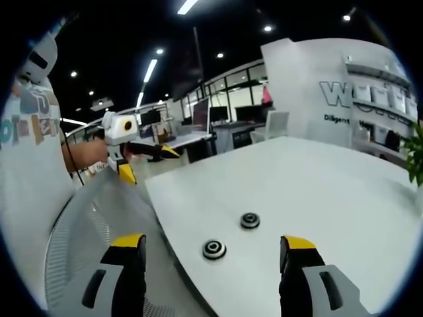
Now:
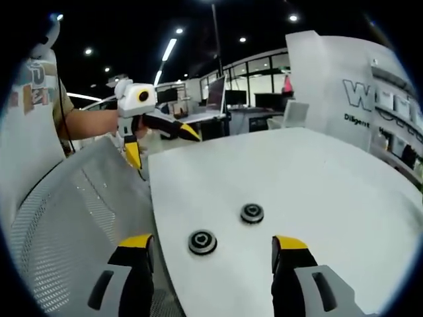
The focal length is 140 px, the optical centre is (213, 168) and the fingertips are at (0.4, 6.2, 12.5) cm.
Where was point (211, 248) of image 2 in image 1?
[222, 252]
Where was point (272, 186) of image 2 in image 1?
[264, 196]
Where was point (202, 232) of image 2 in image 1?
[213, 241]
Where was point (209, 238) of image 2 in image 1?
[219, 245]
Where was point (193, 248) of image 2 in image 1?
[207, 254]
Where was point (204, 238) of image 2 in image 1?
[215, 246]
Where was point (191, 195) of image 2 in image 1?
[194, 212]
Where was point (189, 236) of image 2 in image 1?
[202, 245]
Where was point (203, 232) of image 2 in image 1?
[213, 241]
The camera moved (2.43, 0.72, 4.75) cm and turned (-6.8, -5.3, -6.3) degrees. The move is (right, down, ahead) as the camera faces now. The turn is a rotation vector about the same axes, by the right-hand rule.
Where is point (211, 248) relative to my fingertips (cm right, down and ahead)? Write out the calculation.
Match in image 1: (222, 252)
Lens distortion: too large to triangulate
Depth ≈ 17.8 cm
Right of the camera ≈ -0.2 cm
Down from the camera ≈ 11.5 cm
Offset = (right, down, depth) - fingertips = (-0.2, 11.5, 17.8) - (0.4, 6.2, 12.5) = (-0.6, 5.3, 5.3) cm
Is that point where the fingertips would close? no
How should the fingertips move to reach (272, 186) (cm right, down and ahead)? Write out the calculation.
Match in image 1: (264, 196)
Lens distortion: small
With the camera's turn undone = (264, 196) rotated by (6.8, 5.3, 6.3) degrees = (275, 186)
Parallax in x = 275 - 272 = 3 px, too small to triangulate
Depth ≈ 32.2 cm
Right of the camera ≈ 14.7 cm
Down from the camera ≈ 4.5 cm
Offset = (right, down, depth) - fingertips = (14.7, 4.5, 32.2) - (0.4, 6.2, 12.5) = (14.3, -1.7, 19.7) cm
Is that point where the fingertips would close? no
